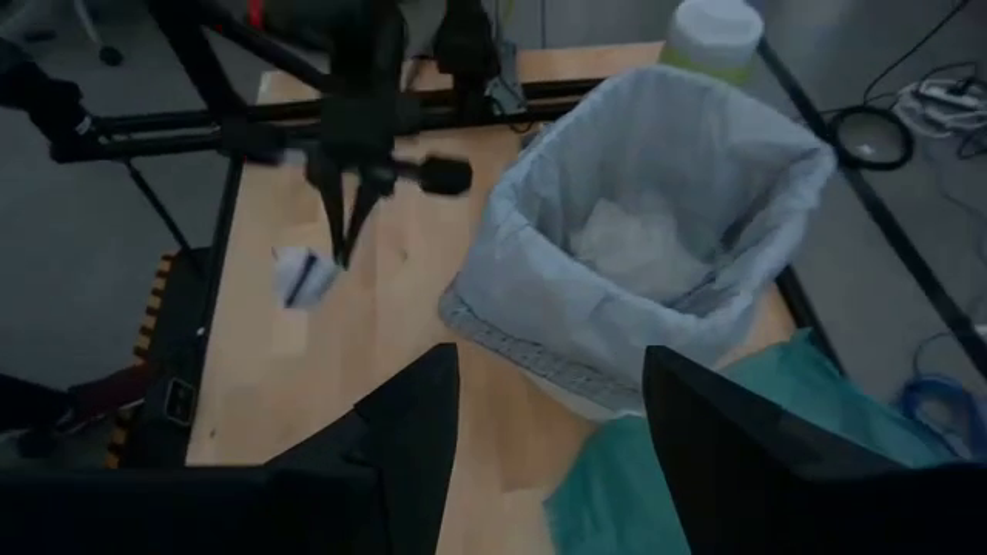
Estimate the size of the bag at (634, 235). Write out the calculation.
Actual span ≈ 28.4 cm
Edge pixels: (550, 383), (722, 83)
Span in the image = √((722 − 550)² + (383 − 83)²) = 346 px
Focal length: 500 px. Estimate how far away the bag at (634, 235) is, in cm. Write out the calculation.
Distance from the camera = focal length × actual span ÷ span in the image = 500 × 28.4 ÷ 346 = 41.0 cm
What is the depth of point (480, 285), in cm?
34.6
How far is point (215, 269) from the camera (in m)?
0.660
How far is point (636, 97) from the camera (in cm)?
42.8
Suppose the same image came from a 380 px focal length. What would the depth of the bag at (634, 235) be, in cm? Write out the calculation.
Distance from the camera = focal length × actual span ÷ span in the image = 380 × 28.4 ÷ 346 = 31.2 cm
